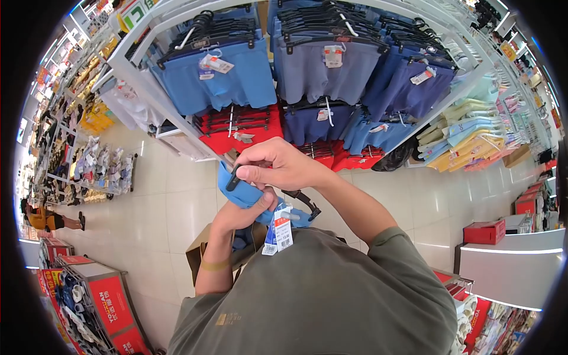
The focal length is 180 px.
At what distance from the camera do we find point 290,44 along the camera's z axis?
321 mm

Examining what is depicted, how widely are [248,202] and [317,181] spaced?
0.12m

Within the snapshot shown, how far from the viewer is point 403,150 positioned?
1.24 meters

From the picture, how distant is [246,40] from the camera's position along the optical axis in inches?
13.08

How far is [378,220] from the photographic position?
0.991 ft

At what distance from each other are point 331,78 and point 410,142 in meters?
1.02

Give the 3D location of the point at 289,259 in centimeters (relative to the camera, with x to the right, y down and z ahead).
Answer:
(-0.9, 14.4, 31.4)

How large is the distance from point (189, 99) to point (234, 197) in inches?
18.62

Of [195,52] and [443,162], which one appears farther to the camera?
[443,162]

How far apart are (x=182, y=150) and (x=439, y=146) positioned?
1.58 m

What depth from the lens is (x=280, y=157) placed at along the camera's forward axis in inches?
9.57

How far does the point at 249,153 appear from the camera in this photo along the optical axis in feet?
0.80

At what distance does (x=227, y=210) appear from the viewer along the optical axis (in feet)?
1.03

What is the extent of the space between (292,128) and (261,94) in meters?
0.34

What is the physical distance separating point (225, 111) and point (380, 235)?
661 mm

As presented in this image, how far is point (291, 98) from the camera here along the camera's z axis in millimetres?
589

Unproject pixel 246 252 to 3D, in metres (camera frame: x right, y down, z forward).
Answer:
(-0.173, 0.262, 0.615)

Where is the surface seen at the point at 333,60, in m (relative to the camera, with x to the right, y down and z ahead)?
(0.114, -0.348, 0.426)

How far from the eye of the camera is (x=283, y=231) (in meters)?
0.37
